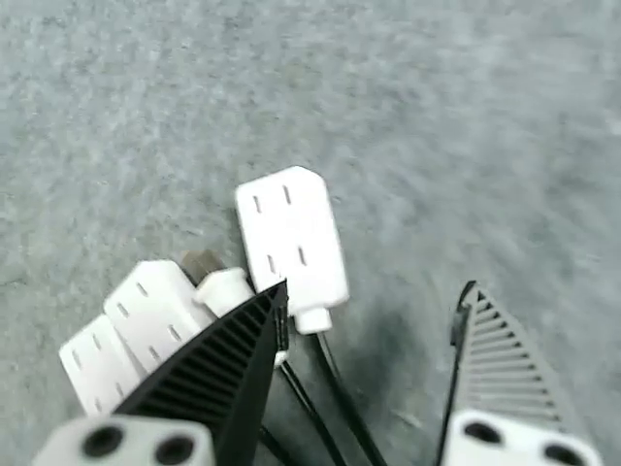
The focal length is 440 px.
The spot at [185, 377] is 7.7 cm above the floor.
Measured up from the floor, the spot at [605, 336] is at 0.0 cm.
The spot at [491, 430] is 7.5 cm above the floor.
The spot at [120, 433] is 9.6 cm above the floor.
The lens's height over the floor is 15.7 cm.
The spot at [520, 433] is 7.6 cm above the floor.
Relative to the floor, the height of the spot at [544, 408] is 6.6 cm.
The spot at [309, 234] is 1.5 cm above the floor.
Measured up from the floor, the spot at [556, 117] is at 0.0 cm.
